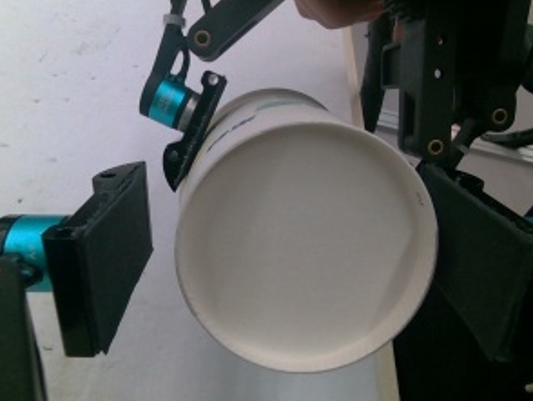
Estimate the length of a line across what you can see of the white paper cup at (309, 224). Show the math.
True size ≈ 5.0 cm
Endpoints: (245, 356), (357, 130)
Size in pixels = √((357 - 245)² + (356 - 130)²) = 252 px
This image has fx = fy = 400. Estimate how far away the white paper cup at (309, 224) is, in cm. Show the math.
Depth = focal length × true size / size in pixels = 400 × 5.0 / 252 = 7.9 cm
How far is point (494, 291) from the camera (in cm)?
7.7
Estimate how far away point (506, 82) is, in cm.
12.1
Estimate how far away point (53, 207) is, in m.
0.219
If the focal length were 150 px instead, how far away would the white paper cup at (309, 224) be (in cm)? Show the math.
Depth = focal length × true size / size in pixels = 150 × 5.0 / 252 = 3.0 cm
